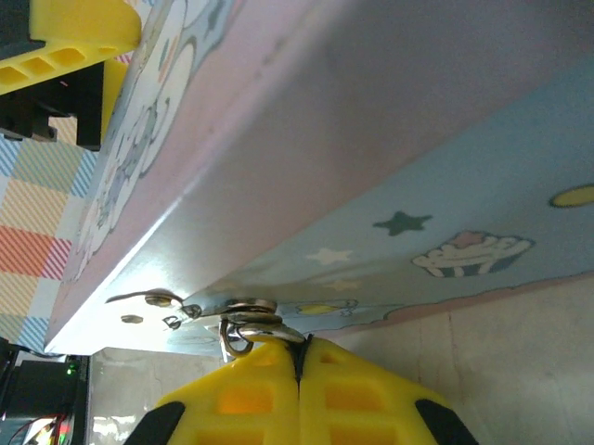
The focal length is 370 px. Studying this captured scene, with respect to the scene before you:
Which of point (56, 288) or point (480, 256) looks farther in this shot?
point (56, 288)

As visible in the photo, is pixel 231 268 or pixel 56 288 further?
pixel 56 288

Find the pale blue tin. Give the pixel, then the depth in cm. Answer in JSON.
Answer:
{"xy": [399, 111], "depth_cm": 3.3}

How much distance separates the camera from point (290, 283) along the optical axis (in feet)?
0.233

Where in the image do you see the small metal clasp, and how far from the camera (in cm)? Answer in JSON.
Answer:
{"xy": [156, 298], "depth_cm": 8.1}

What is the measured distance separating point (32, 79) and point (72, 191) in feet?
1.874

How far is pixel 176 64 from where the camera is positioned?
0.063 m

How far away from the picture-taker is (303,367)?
75mm

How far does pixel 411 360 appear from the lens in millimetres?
92

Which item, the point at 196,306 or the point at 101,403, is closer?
the point at 196,306

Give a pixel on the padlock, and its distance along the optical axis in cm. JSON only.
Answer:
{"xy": [249, 323], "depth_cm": 8.3}

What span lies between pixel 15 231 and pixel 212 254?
0.736m

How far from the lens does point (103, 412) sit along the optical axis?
1.072ft

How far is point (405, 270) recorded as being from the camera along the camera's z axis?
65 millimetres

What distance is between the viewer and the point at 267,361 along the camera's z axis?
0.261 feet

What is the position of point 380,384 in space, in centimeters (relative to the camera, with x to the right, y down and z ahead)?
(1.7, 3.1, 6.9)

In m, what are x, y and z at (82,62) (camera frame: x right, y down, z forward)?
(-0.086, -0.066, 0.147)

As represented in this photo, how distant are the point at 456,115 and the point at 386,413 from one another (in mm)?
50

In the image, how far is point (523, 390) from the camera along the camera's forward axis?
7.1cm

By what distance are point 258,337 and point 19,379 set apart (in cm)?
44.8
